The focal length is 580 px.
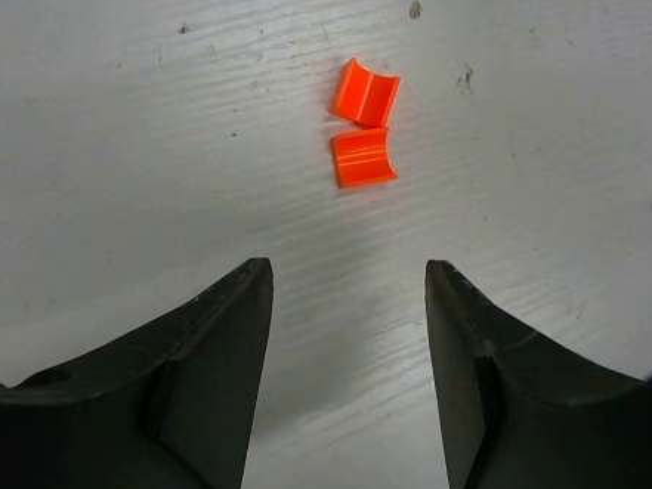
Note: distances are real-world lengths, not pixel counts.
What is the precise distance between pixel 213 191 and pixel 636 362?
0.157 meters

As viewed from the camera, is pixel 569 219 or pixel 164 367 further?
pixel 569 219

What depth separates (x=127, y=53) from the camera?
160 mm

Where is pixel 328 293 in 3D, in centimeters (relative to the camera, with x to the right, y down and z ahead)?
(0.1, 1.4, 17.5)

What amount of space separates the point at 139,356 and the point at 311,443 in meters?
0.101

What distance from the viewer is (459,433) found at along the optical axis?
10.3 centimetres

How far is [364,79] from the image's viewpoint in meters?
0.168

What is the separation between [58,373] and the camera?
8.1 centimetres

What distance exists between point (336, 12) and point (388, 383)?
114mm

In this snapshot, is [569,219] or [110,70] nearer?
[110,70]

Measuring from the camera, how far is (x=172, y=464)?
0.267 ft

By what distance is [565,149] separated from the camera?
0.189 m

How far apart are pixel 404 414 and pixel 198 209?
3.48 inches

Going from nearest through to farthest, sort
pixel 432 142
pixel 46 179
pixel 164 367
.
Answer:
pixel 164 367
pixel 46 179
pixel 432 142

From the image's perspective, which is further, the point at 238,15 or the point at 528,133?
the point at 528,133

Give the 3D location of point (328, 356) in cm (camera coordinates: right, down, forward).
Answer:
(0.1, 3.3, 17.6)

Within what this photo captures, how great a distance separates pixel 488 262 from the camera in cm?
18.5

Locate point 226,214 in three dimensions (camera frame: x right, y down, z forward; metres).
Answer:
(-0.028, -0.009, 0.168)

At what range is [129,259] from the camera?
163 mm

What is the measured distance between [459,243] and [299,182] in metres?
0.055

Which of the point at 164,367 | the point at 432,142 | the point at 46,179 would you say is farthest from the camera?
the point at 432,142

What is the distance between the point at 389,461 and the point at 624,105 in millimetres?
145

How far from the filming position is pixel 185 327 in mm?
101
